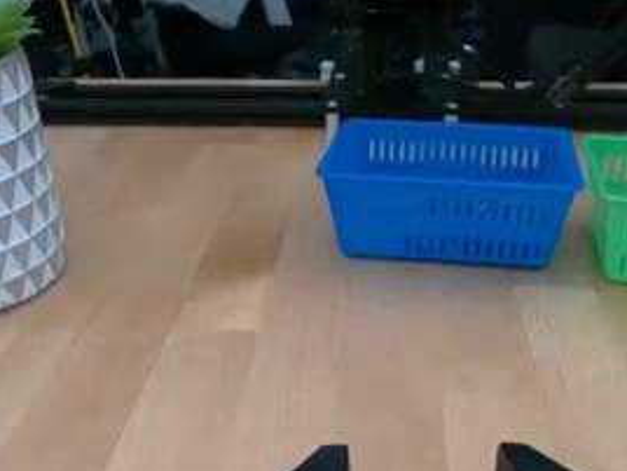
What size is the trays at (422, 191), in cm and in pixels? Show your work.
Actual span ≈ 14.0 cm
Edge pixels: (323, 186), (570, 199)
Span in the image = √((570 − 323)² + (199 − 186)²) = 247 px
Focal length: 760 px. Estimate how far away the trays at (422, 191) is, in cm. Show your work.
Depth = focal length × actual span / span in the image = 760 × 14.0 / 247 = 43.1 cm
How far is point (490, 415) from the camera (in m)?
0.34
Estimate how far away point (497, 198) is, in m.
0.43
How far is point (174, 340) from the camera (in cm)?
39.1
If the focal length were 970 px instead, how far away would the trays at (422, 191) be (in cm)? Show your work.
Depth = focal length × actual span / span in the image = 970 × 14.0 / 247 = 55.0 cm
